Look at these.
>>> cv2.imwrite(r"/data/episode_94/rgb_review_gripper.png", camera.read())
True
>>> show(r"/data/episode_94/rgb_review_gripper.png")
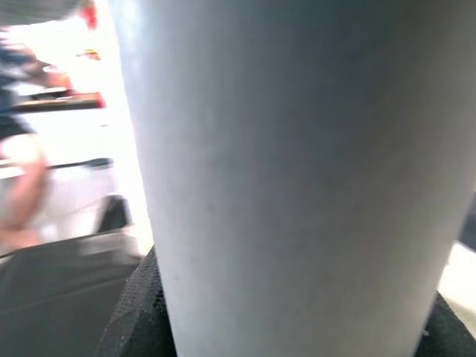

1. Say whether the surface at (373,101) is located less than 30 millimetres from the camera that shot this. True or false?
False
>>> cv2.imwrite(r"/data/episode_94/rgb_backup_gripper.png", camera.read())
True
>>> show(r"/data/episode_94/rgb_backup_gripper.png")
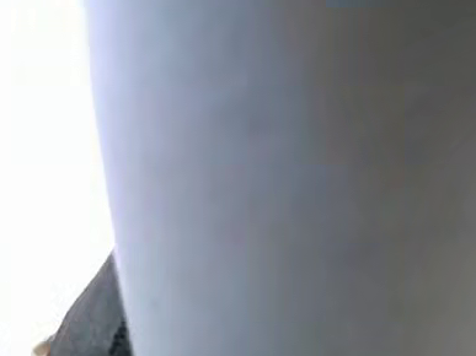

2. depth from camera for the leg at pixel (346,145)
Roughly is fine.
46 millimetres
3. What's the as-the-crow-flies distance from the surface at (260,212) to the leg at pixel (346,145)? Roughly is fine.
11 millimetres
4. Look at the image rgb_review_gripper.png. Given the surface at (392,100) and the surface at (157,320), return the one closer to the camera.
The surface at (392,100)
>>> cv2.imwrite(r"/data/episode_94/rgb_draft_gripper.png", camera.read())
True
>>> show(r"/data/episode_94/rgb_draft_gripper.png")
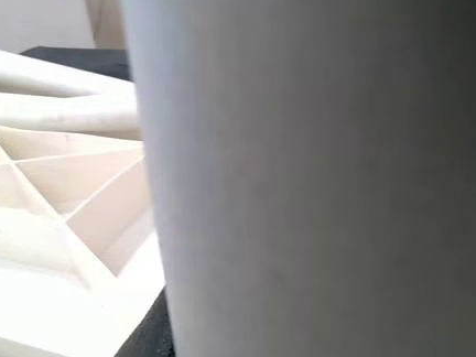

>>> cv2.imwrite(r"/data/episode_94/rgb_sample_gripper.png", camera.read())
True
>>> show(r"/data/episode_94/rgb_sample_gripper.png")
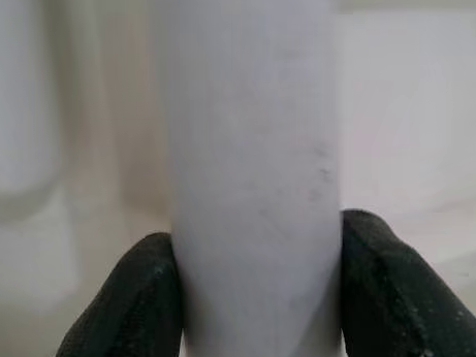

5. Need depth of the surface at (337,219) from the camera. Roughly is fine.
78 millimetres
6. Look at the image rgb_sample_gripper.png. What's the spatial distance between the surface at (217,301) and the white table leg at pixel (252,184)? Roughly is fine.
23 millimetres
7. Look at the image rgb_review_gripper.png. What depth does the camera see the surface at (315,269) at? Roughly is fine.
52 millimetres
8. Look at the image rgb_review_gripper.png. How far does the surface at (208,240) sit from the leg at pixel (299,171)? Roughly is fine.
20 millimetres
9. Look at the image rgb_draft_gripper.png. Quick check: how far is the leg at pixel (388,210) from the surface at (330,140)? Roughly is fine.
9 millimetres
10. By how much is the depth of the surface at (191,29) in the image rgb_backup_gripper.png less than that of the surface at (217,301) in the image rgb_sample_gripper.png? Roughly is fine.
32 millimetres
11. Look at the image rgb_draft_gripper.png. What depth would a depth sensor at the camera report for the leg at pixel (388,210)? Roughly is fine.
45 millimetres
